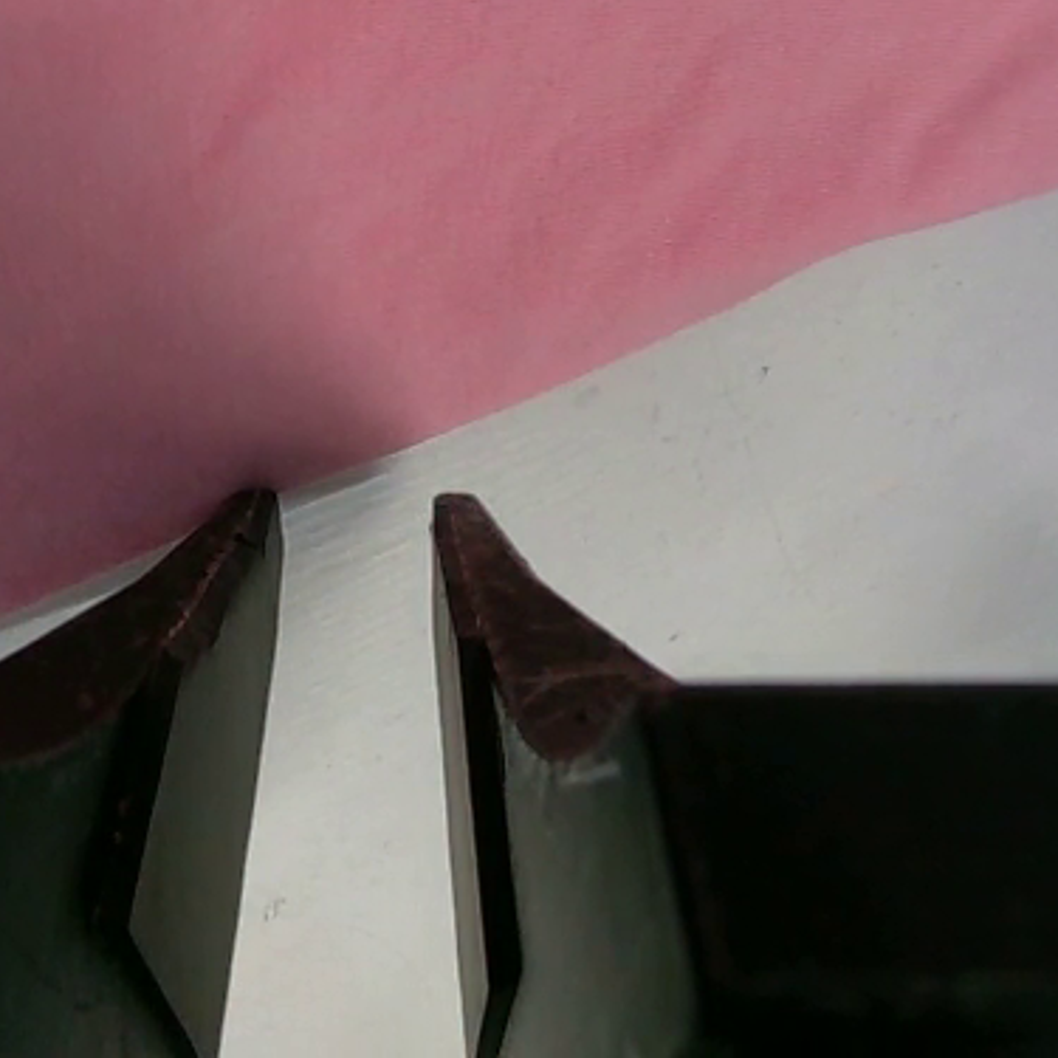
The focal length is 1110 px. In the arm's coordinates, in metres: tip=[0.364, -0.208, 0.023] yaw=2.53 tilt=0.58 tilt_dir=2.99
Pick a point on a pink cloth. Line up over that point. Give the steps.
Pink cloth: pixel (69, 119)
Going straight down, the gripper lands at: (330, 489)
Offset right in the picture: about -0.026 m
Offset up in the picture: about 0.061 m
Picture right, in the arm's axes = (cos(yaw), sin(yaw)) = (cos(2.53), sin(2.53)) = (-0.819, 0.574)
Picture up, in the arm's axes = (-sin(yaw), cos(yaw)) = (-0.574, -0.819)
Move = offset right * picture right + offset up * picture up = -0.026 * (-0.819, 0.574) + 0.061 * (-0.574, -0.819) = (-0.014, -0.065) m
Target = tip + move = (0.364, -0.208) + (-0.014, -0.065) = (0.350, -0.273) m
Distance to move = sqrt((-0.014)^2 + (-0.065)^2) = 0.066 m
Lined up before the move (within 0.02 m)? 0.066 >= 0.02, so no
